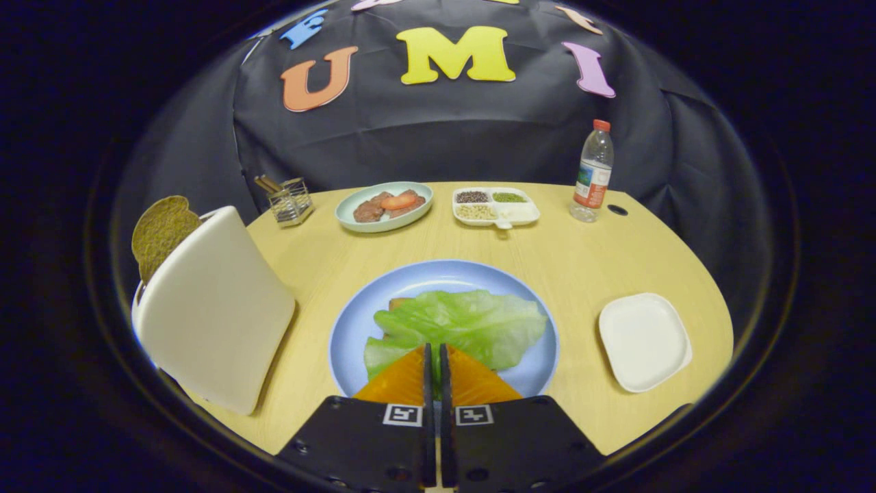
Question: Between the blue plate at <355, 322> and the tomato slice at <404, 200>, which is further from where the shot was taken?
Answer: the tomato slice

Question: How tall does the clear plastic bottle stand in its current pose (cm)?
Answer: approximately 22.8 centimeters

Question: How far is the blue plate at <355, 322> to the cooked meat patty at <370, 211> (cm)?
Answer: approximately 29.1 centimeters

